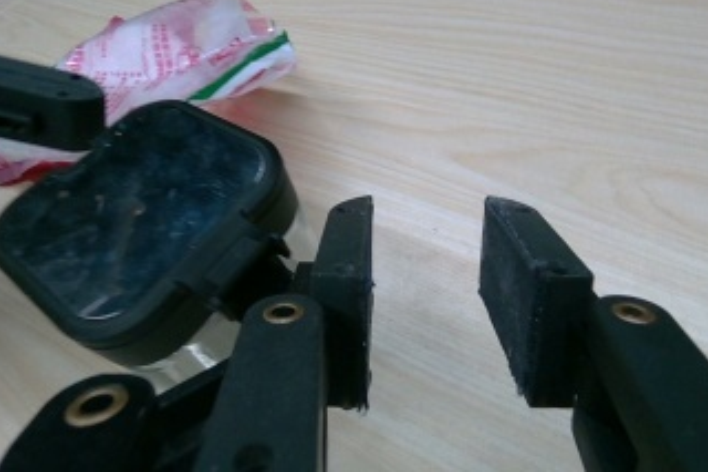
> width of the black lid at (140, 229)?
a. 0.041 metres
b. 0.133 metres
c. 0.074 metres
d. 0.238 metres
c.
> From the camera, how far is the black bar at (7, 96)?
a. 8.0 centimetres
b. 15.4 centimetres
b.
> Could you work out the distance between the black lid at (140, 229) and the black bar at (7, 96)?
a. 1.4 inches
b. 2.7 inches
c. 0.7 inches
b.
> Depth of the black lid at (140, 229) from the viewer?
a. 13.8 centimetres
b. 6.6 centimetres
a.
